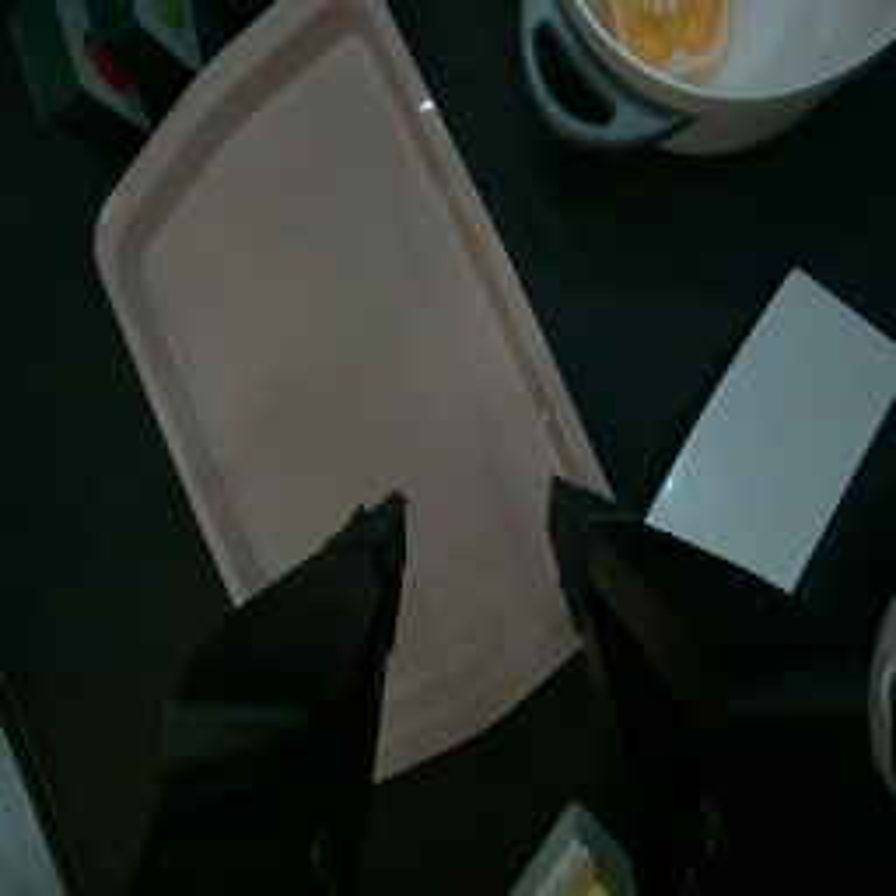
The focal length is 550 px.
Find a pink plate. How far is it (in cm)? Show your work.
Position in the image: (302, 351)
Edges: (177, 458), (525, 303)
Size in the image = √((525 − 177)² + (458 − 303)²) = 381 px
Physical size ≈ 16.4 cm
Distance from the camera = focal length × physical size ÷ size in the image = 550 × 16.4 ÷ 381 = 23.7 cm
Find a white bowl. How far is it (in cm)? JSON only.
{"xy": [789, 61], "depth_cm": 19.6}
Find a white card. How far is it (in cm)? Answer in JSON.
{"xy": [789, 421], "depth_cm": 19.9}
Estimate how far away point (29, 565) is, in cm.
28.0
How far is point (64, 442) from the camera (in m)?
0.274
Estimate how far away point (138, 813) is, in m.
0.266
